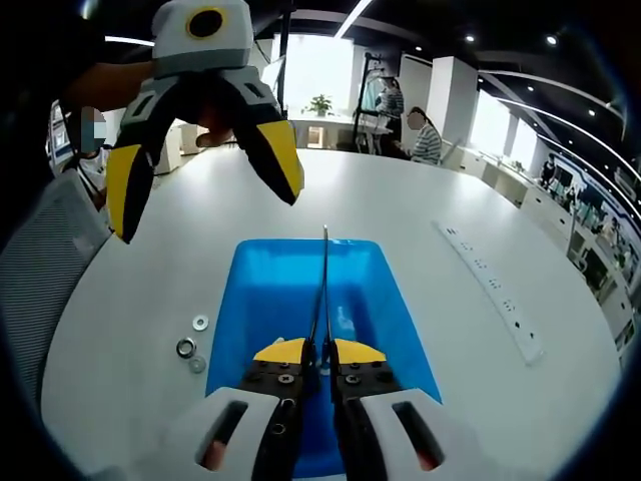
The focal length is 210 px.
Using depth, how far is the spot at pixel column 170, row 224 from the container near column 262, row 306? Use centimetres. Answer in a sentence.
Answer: The Euclidean distance from the spot at pixel column 170, row 224 to the container near column 262, row 306 measures 21.7 cm.
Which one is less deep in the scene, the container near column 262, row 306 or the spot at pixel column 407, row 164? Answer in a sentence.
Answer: Weighing the container near column 262, row 306 against the spot at pixel column 407, row 164 for camera distance, the nearer is the container near column 262, row 306.
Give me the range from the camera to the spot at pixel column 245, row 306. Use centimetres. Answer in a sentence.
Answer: The picture puts the spot at pixel column 245, row 306 at a depth of 16.7 cm.
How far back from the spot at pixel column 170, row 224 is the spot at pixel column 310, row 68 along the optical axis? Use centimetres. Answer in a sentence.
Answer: Depth-wise, the spot at pixel column 310, row 68 exceeds the spot at pixel column 170, row 224 by 249.9 cm.
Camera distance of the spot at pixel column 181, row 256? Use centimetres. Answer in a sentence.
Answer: The camera is separated from the spot at pixel column 181, row 256 by 21.9 cm.
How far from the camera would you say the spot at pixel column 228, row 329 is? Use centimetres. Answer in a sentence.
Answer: Along the camera's viewing axis, the spot at pixel column 228, row 329 is 11.9 cm out.
